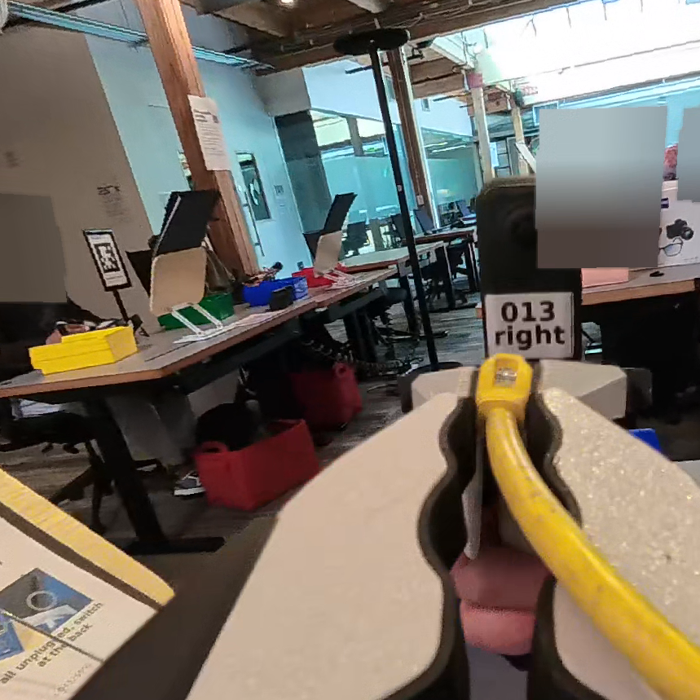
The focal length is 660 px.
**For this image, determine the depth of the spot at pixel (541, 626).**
Roughly 2.7 in.

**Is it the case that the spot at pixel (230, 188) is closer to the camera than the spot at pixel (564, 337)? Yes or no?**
No.

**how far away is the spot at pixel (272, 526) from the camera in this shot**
Roughly 3.7 in.

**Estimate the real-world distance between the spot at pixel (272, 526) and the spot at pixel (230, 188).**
Roughly 194.6 in.

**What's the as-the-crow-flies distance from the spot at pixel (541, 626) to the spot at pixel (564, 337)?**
Roughly 9.2 in.

